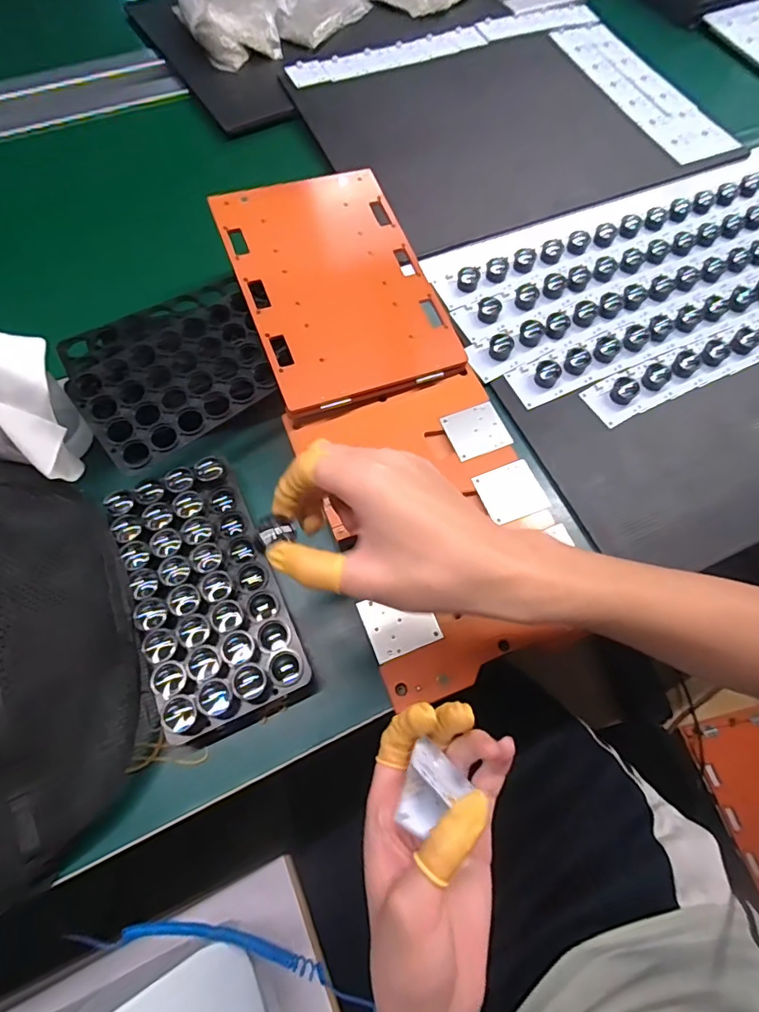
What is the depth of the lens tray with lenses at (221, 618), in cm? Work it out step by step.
Edge pixels: (151, 479), (247, 725)
True span ~ 19.3 cm
Span in the image = sqrt((247 - 151)**2 + (725 - 479)**2) = 264 px
Focal length ~ 510 px
Depth = focal length * true span / span in the image = 510 * 19.3 / 264 = 37.3 cm
